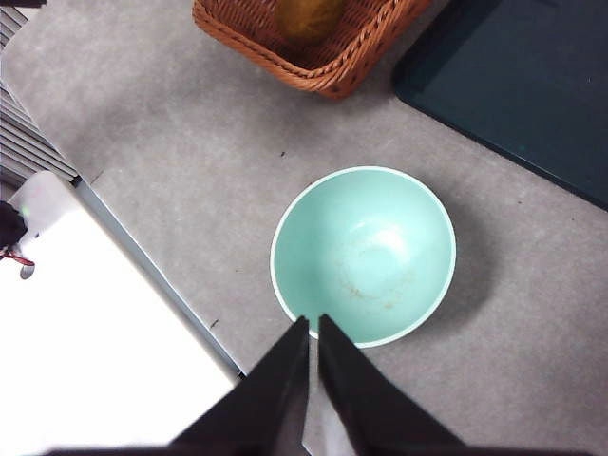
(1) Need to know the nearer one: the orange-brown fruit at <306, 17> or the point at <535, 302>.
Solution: the point at <535, 302>
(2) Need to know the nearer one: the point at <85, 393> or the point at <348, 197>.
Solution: the point at <348, 197>
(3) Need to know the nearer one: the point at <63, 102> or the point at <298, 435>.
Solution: the point at <298, 435>
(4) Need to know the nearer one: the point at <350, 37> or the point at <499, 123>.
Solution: the point at <499, 123>
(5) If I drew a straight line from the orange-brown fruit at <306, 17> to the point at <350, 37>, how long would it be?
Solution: approximately 0.050 m
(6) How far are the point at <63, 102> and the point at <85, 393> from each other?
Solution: approximately 0.347 m
